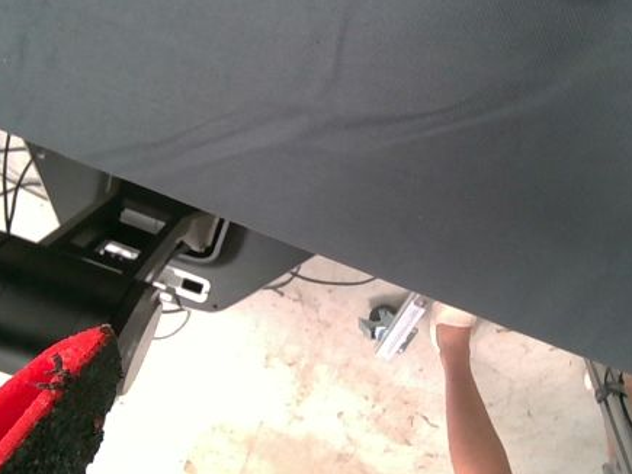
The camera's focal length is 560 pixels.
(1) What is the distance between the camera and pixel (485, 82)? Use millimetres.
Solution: 206 millimetres
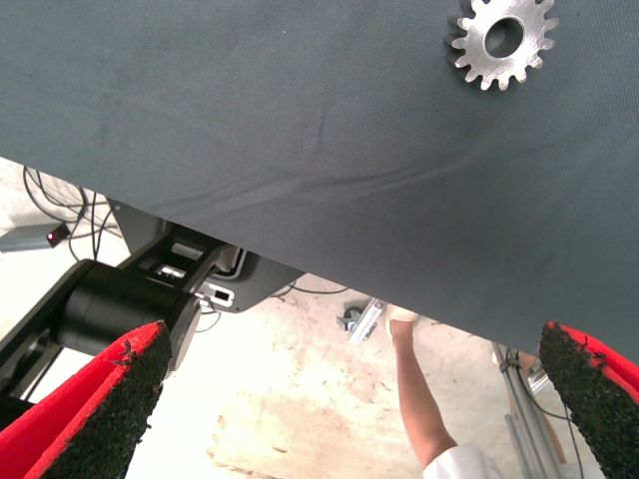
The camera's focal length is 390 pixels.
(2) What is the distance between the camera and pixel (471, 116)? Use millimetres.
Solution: 198 millimetres
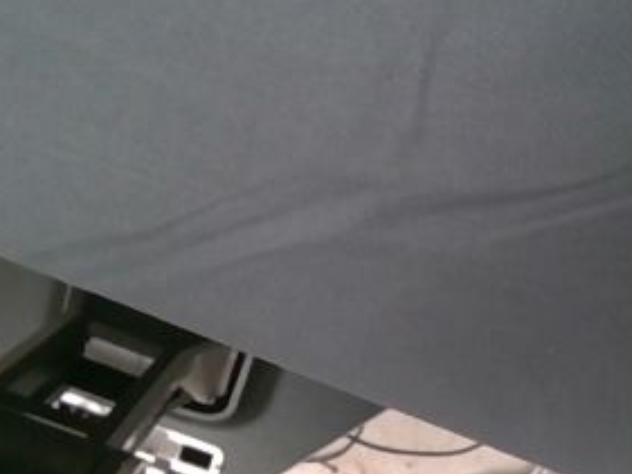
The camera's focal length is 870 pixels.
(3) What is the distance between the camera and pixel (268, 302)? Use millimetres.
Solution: 247 millimetres
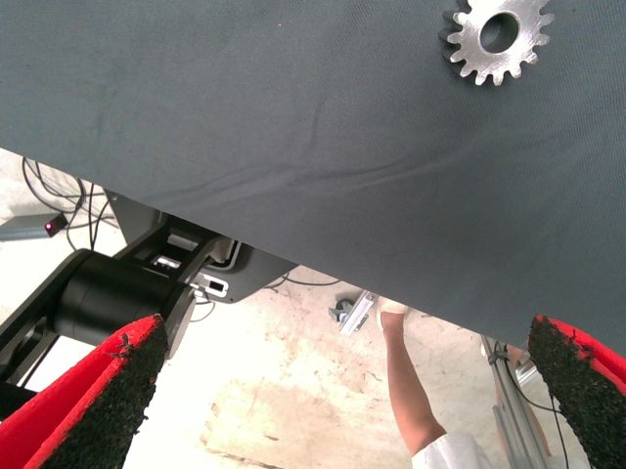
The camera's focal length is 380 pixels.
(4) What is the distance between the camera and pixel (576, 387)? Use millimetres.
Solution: 79 millimetres
